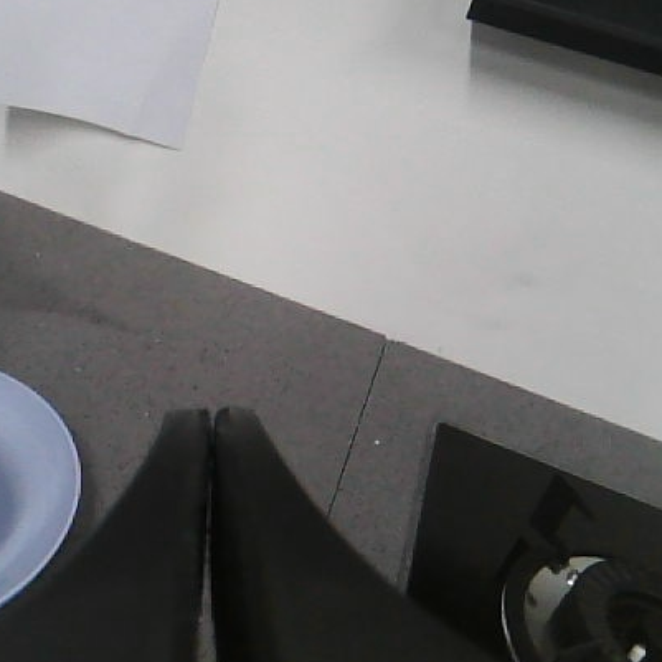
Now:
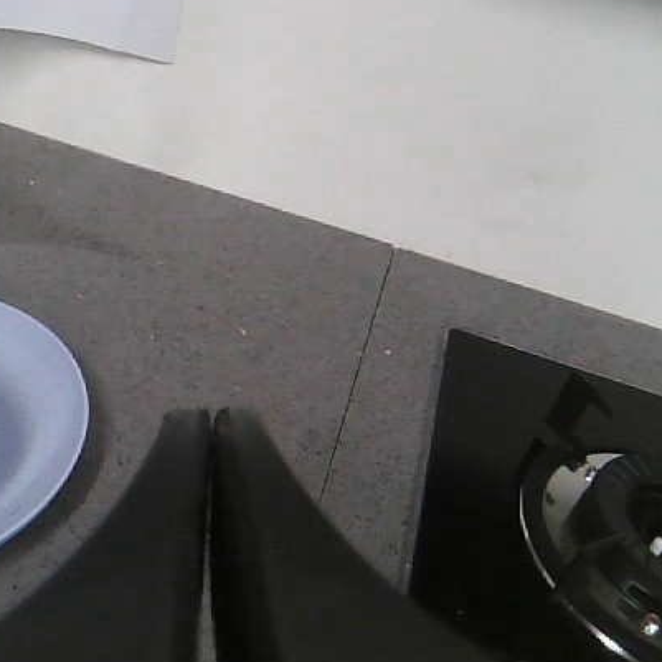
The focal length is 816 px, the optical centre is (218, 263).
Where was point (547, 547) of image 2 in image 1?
[527, 648]
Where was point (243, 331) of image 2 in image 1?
hidden
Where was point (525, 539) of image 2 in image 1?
[506, 638]
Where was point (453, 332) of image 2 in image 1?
[441, 426]
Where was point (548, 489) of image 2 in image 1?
[531, 590]
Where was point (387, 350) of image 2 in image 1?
[376, 440]
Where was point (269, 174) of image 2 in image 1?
[268, 260]
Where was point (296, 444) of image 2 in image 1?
hidden
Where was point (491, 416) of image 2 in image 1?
[476, 513]
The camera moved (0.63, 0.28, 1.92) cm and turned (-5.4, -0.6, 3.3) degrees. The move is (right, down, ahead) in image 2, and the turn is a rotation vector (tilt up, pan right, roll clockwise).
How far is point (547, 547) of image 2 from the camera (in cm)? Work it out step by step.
In image 1: (527, 648)
Lens distortion: small
With the camera's turn undone = (527, 648) rotated by (5.4, 0.6, -3.3) degrees = (544, 541)
Shift in y = 541 - 547 = -6 px, too small to triangulate
Depth by eye ≈ 46.7 cm
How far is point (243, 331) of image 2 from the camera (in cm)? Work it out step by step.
In image 1: hidden, so can't triangulate
Depth by eye ≈ 60.5 cm
